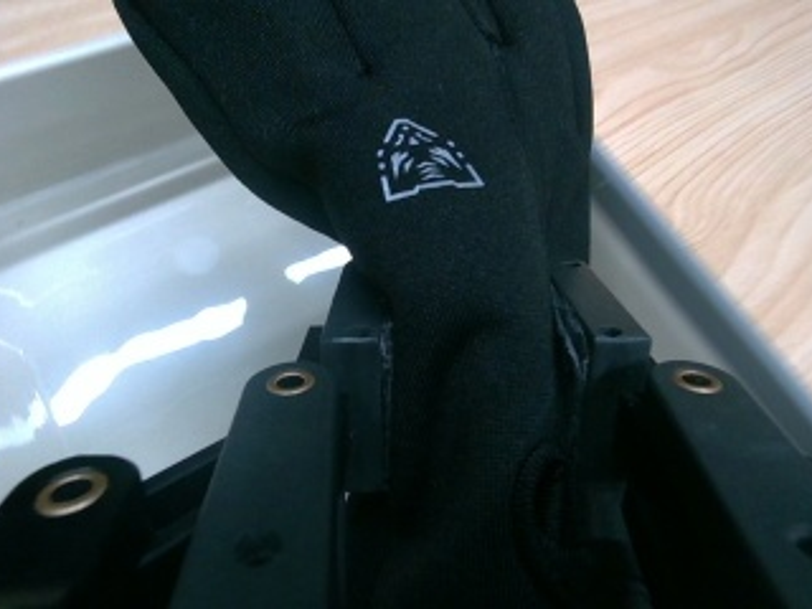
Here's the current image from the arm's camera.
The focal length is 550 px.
Looking through the camera, the small white emblem located at (430, 161) is about 0.092m away.
The actual distance between the small white emblem located at (430, 161) and the glove located at (470, 331) is close to 0.029m.
The true width of the small white emblem located at (430, 161) is 0.014m.
The range from the camera to the glove located at (470, 331) is 0.086m.
